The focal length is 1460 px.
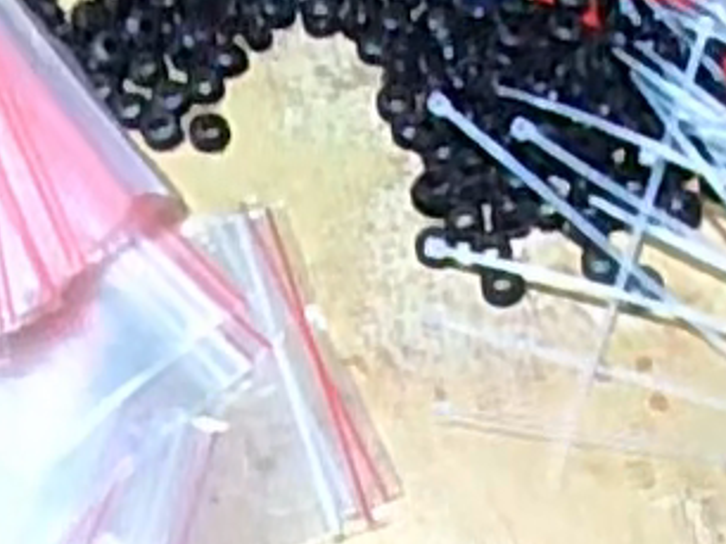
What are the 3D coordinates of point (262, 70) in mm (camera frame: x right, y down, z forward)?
(-25, -50, 362)

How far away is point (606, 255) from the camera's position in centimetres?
33.1

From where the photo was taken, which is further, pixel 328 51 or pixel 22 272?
pixel 328 51

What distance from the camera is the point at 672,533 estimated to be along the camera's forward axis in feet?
0.99

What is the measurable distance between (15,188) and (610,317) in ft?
0.44

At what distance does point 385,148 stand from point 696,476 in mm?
106

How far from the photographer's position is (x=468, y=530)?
0.30 meters

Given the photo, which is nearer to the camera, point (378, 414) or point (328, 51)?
point (378, 414)

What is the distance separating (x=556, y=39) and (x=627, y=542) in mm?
125

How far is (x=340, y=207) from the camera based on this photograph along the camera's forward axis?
34.4 centimetres

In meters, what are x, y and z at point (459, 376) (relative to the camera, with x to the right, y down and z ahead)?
(0.021, 0.023, 0.322)

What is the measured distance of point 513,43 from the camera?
35.0 centimetres

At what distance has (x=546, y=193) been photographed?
333 mm

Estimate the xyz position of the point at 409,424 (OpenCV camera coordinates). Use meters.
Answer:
(0.010, 0.033, 0.316)

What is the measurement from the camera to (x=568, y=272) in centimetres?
33.3

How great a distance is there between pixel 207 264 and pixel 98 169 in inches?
1.27

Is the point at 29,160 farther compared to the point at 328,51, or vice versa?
the point at 328,51

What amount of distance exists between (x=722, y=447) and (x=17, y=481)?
14.8 cm

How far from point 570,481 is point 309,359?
62mm

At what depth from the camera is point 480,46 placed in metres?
0.35

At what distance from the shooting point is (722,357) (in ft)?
1.06
